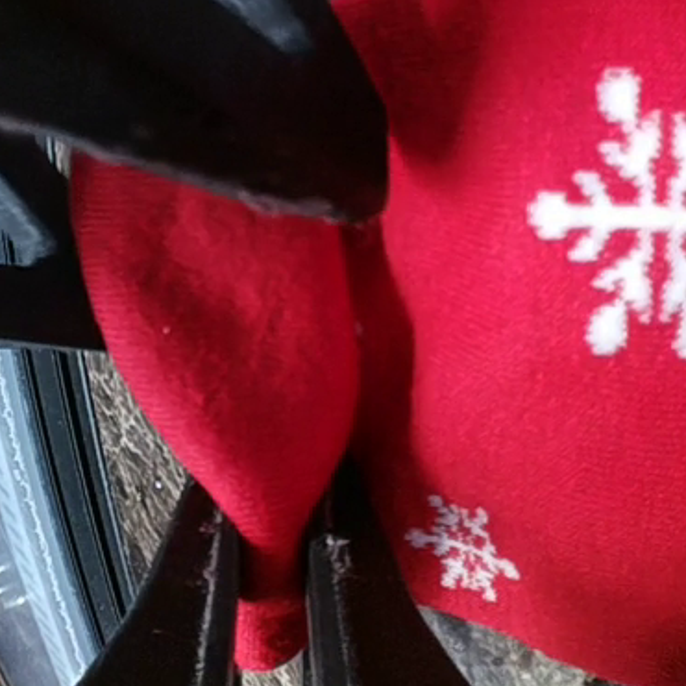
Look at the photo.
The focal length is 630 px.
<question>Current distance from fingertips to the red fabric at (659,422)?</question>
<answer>4.9 cm.</answer>
